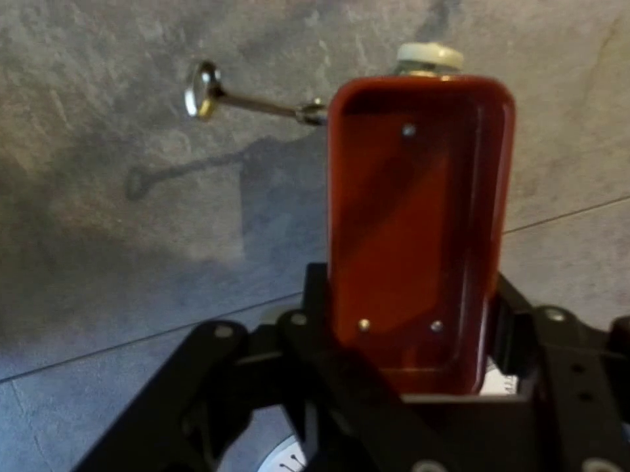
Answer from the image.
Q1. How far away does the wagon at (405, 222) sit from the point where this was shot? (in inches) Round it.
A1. Depth: 6 in.

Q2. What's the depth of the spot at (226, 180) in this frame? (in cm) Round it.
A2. Close to 19 cm.

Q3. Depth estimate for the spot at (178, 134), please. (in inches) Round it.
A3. The depth is 7 in.

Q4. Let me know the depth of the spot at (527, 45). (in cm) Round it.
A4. I'd estimate 19 cm.

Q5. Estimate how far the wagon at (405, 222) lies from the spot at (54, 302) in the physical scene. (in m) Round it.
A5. Around 0.16 m, point to point.

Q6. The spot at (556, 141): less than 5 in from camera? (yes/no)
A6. no

